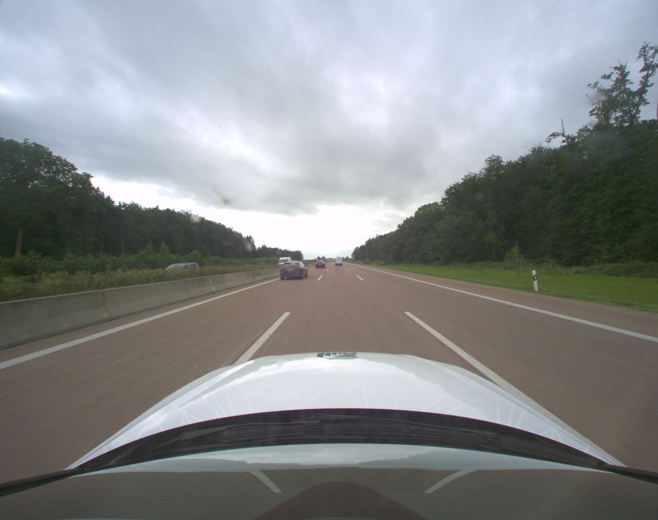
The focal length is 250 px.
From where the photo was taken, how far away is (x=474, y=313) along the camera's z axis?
688 cm

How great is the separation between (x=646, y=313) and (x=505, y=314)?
3.71 meters

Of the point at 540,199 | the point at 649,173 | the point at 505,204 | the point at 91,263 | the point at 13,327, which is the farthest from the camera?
the point at 505,204

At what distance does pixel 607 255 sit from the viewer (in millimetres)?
31087

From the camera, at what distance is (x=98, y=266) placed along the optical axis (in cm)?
4441

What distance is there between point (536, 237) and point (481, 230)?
403 inches

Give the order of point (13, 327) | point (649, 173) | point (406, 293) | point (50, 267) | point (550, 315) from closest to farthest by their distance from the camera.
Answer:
1. point (13, 327)
2. point (550, 315)
3. point (406, 293)
4. point (649, 173)
5. point (50, 267)

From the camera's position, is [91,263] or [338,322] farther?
[91,263]

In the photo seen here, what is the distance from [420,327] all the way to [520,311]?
12.3ft

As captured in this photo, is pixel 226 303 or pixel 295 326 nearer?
pixel 295 326

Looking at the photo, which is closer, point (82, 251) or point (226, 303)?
point (226, 303)

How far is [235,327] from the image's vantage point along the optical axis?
5721 millimetres

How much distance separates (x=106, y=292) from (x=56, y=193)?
215 feet

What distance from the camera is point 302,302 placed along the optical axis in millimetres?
9173

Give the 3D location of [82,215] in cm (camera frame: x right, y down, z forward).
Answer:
(-6237, -1043, 6124)

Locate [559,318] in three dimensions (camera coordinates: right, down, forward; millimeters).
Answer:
(5728, 1491, 6229)

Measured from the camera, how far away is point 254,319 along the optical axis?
6.53m

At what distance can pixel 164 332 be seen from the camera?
5.37 m

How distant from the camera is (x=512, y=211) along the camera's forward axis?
2286 inches

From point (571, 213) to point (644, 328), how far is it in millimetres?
47197

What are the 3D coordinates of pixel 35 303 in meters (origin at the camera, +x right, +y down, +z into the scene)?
(-6.22, 0.93, 5.13)

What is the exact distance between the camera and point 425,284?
14939mm

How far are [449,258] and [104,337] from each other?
7198 cm
